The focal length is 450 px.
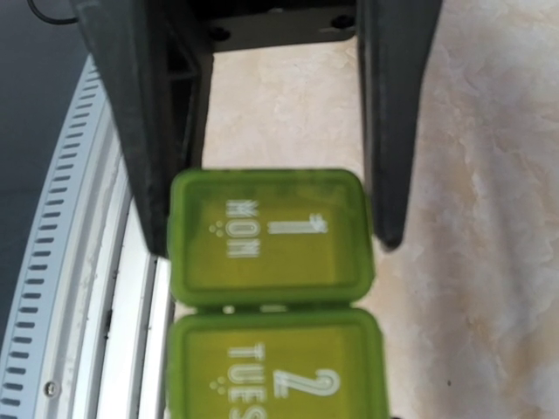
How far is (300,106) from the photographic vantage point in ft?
1.065

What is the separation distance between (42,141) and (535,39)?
42.5 cm

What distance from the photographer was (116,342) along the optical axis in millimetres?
266

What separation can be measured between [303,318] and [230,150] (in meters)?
0.250

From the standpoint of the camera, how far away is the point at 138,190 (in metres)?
0.092

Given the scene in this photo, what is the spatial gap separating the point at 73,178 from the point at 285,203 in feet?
0.981

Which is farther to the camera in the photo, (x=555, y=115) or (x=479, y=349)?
(x=555, y=115)

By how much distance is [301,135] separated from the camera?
12.29 inches

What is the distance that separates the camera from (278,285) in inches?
3.22

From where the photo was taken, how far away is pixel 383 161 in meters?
0.085

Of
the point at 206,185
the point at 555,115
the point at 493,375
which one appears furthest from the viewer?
the point at 555,115

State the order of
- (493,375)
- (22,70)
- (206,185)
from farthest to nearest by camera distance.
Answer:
(22,70) → (493,375) → (206,185)

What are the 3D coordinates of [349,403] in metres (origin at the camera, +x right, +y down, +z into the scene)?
(0.013, 0.034, 0.075)

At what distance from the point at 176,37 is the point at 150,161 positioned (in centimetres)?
4.1

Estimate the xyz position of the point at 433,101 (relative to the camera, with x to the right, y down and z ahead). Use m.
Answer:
(0.113, -0.077, 0.303)

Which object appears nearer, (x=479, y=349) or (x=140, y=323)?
(x=479, y=349)

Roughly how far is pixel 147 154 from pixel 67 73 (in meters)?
0.382

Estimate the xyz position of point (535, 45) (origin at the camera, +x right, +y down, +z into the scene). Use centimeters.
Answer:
(20.4, -12.9, 30.8)

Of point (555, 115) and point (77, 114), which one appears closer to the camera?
point (555, 115)

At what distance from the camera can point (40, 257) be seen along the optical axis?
309mm

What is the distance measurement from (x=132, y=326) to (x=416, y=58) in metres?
0.244

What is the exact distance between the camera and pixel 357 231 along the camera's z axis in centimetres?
8.8

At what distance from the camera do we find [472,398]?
212mm
